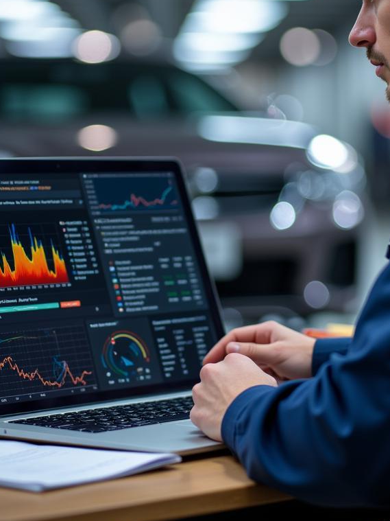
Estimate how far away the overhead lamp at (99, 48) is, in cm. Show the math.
Endpoints: (73, 46), (120, 46)
Real size ≈ 25.7 cm
Size in pixels = 120 - 73 = 47 px
Focal length ≈ 990 px
Depth = focal length * real size / size in pixels = 990 * 25.7 / 47 = 541.3 cm
